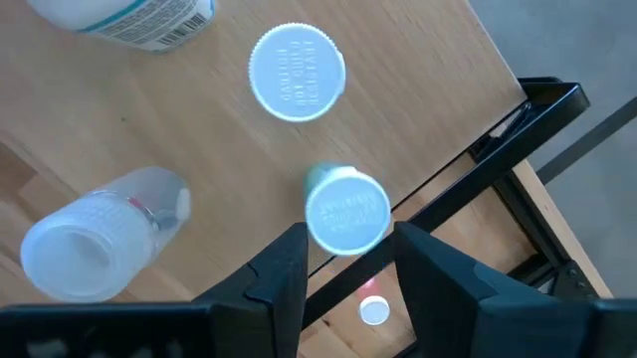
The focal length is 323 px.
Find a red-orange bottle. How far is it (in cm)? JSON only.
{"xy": [375, 310], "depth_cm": 28.9}
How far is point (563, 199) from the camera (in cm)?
130.9
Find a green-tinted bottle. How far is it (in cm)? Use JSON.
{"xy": [347, 211], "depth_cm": 10.0}
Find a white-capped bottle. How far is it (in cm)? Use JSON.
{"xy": [295, 72], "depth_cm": 8.8}
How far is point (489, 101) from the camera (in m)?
0.16
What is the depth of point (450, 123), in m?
0.16
